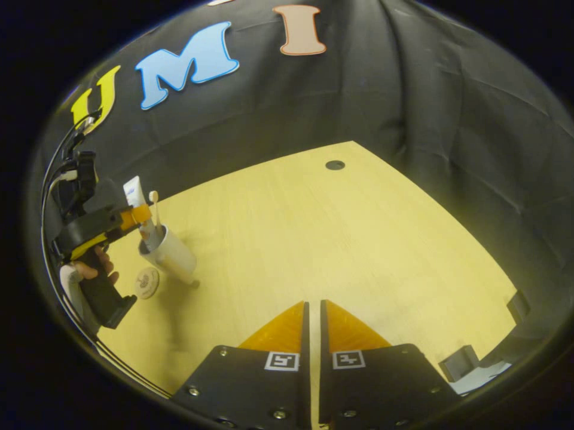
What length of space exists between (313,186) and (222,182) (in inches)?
11.83

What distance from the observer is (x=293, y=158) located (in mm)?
597

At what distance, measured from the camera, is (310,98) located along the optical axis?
0.519 m

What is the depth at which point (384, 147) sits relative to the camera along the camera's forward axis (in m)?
0.591

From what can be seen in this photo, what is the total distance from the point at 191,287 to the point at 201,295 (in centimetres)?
3.4

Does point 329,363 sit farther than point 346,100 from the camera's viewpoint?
No

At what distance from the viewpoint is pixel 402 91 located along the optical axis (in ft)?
1.376

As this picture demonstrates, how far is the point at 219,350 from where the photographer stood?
6.8 centimetres

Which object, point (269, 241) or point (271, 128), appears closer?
point (269, 241)

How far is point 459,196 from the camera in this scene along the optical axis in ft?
1.310

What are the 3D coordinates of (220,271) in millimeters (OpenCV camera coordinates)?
(-126, 116, 327)

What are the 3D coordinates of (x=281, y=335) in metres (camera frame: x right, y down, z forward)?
(-0.006, 0.079, 0.091)

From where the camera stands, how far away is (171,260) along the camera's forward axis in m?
0.283

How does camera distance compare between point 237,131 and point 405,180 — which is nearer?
point 405,180

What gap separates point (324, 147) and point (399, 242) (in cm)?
46.2

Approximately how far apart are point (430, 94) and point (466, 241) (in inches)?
18.69

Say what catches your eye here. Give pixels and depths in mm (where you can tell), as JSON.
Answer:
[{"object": "white cup", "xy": [172, 255], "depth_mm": 287}, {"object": "round coaster", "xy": [146, 282]}, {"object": "light wooden desktop", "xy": [337, 239], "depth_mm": 327}, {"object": "toothpaste tube", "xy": [132, 192]}, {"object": "toothbrush", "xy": [154, 200], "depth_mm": 295}]

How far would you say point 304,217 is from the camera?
0.386 metres
